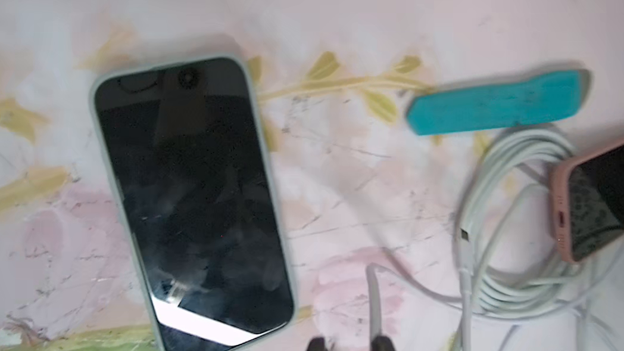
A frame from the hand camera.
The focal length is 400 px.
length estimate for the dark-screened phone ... 15 cm
